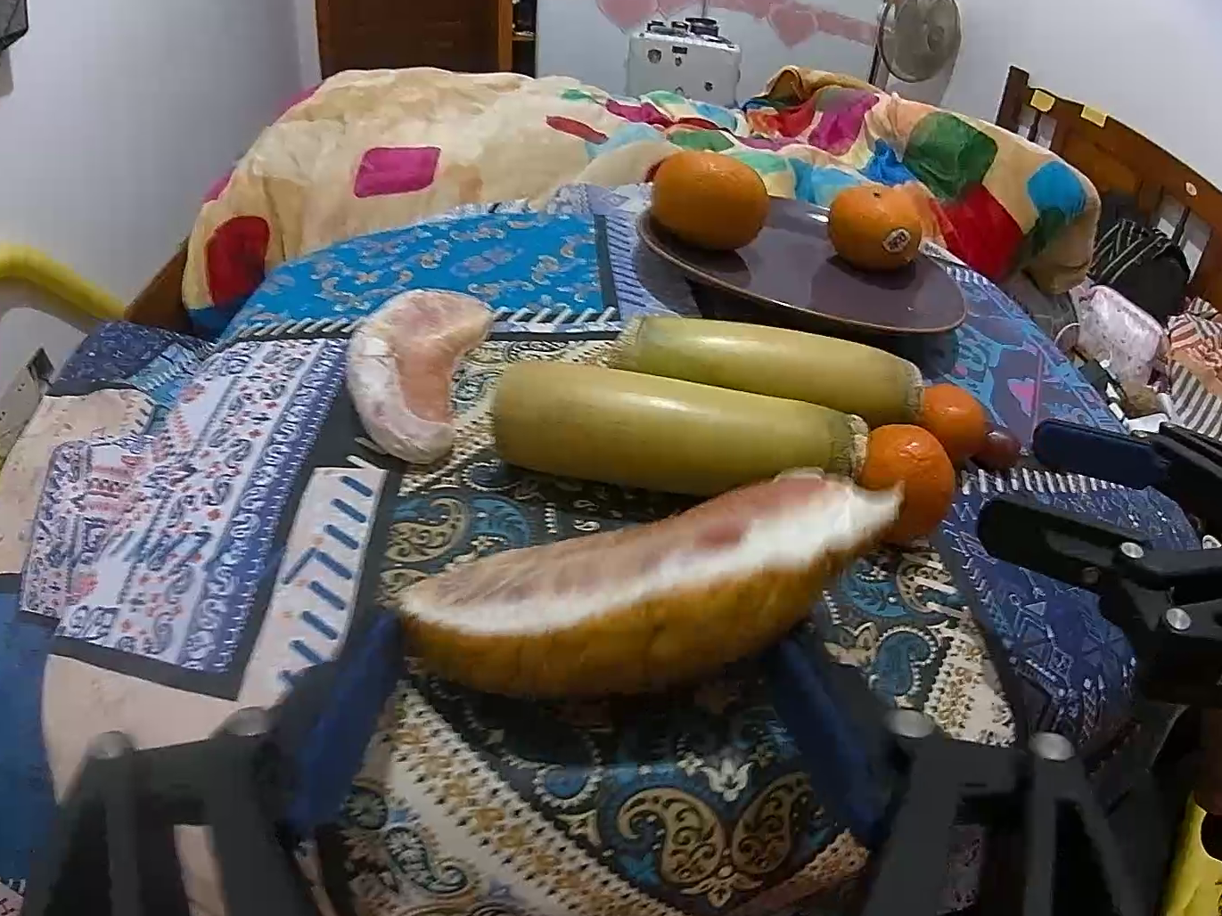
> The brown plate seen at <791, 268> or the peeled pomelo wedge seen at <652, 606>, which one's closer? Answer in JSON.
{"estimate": "peeled pomelo wedge"}
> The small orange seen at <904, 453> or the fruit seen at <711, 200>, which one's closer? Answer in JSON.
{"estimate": "small orange"}
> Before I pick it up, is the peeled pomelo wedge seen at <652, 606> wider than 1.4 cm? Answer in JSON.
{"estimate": true}
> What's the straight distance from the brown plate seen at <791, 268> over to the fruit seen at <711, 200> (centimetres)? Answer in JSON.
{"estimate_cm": 6.6}
